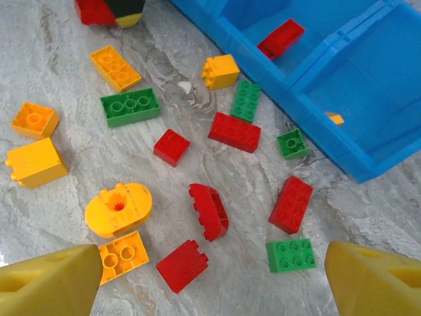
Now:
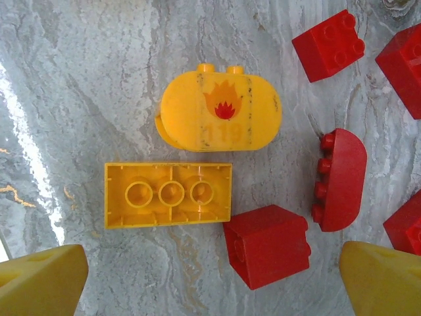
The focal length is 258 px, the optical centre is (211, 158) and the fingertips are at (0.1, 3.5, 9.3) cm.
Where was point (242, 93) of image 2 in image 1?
[124, 194]
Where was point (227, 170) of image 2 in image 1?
[136, 234]
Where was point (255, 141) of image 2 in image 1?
[141, 213]
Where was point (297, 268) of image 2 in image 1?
[200, 269]
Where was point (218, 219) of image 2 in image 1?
[141, 263]
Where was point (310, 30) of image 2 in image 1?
[154, 147]
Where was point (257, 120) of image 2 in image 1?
[138, 202]
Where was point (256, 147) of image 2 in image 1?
[143, 215]
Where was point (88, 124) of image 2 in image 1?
[57, 248]
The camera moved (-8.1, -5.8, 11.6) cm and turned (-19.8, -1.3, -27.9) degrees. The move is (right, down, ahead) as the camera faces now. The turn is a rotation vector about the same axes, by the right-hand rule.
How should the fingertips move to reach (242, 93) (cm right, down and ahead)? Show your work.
In image 1: (124, 194)
Lens distortion: small
Without the rotation = (124, 194) rotated by (19.8, 1.3, 27.9) degrees = (142, 62)
Shift in x = 142 − 242 = -100 px
Pixels from centre = 142 − 211 = -69 px
Depth = (focal length × move right − pixels from centre × move ahead) ÷ shift = (258 × (-8.1) − (-69) × 11.6) ÷ (-100) = (-2089.8 − (-800.4)) ÷ (-100) = -1289.4 ÷ (-100) = 12.9 cm
Right of the camera = (x − centre x) × depth ÷ focal length = (242 − 211) × 12.9 ÷ 258 = 1.6 cm
Down from the camera = (y − centre y) × depth ÷ focal length = (93 − 158) × 12.9 ÷ 258 = -3.2 cm
From the fingertips = (right, down, depth) − fingertips = (1.6, -3.2, 12.9) − (0.1, 3.5, 9.3) = (1.5, -6.7, 3.6) cm
Between the fingers? no
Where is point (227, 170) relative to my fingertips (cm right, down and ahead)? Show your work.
In image 1: (136, 234)
Lens distortion: small
Without the rotation = (136, 234) rotated by (19.8, 1.3, 27.9) degrees = (138, 105)
Shift in x = 138 − 227 = -89 px
Pixels from centre = 138 − 211 = -73 px
Depth = (focal length × move right − pixels from centre × move ahead) ÷ shift = (258 × (-8.1) − (-73) × 11.6) ÷ (-89) = (-2089.8 − (-846.8)) ÷ (-89) = -1243 ÷ (-89) = 14.0 cm
Right of the camera = (x − centre x) × depth ÷ focal length = (227 − 211) × 14.0 ÷ 258 = 0.9 cm
Down from the camera = (y − centre y) × depth ÷ focal length = (170 − 158) × 14.0 ÷ 258 = 0.7 cm
From the fingertips = (right, down, depth) − fingertips = (0.9, 0.7, 14.0) − (0.1, 3.5, 9.3) = (0.8, -2.8, 4.7) cm
Between the fingers? no
